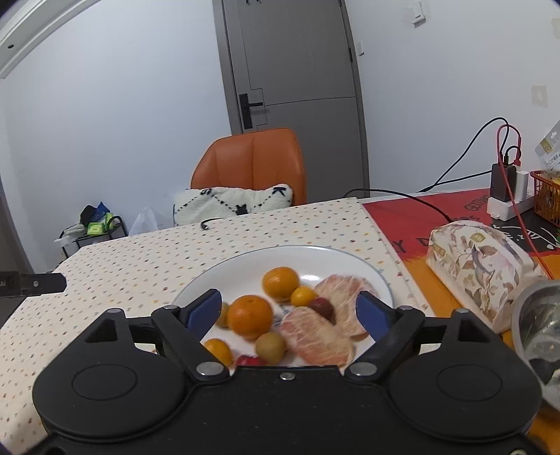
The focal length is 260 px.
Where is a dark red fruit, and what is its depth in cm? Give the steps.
Position in the image: (322, 307)
Edge pixels: (313, 300), (335, 315)
Size in pixels = √((335 − 313)² + (315 − 300)²) = 27 px
Actual size ≈ 2.4 cm
Distance = focal length × actual size / size in pixels = 260 × 2.4 / 27 = 23.1 cm
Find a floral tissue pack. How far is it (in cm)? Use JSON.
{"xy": [480, 265], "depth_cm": 19.4}
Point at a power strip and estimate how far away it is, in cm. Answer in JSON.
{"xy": [507, 207], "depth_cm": 35.5}
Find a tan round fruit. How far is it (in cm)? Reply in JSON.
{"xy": [269, 346], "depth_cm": 19.5}
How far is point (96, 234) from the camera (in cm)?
157.8
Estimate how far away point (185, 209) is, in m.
0.920
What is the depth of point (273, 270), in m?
0.274
